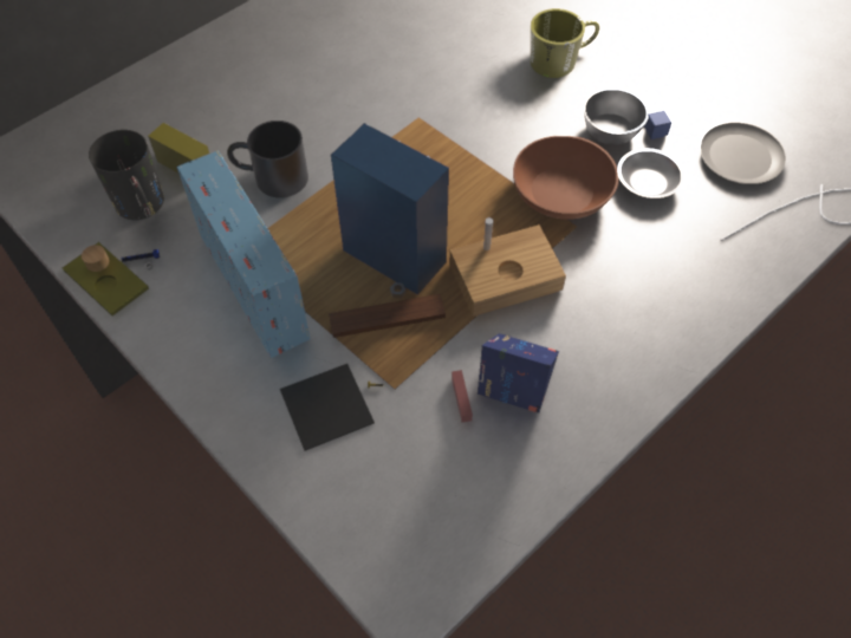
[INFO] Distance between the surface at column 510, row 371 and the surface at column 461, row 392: 85 mm
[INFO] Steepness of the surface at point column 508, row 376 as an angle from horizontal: 90°
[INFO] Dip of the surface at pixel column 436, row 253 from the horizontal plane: 90°
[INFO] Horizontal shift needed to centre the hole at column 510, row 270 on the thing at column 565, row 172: 195 mm
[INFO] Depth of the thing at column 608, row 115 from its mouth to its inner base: 39 mm
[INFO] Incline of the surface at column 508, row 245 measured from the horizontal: 0°
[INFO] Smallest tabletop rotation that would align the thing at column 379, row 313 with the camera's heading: 78°
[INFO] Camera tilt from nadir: 33°
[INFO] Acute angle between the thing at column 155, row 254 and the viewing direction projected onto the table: 78°
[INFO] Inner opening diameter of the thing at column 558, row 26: 80 mm
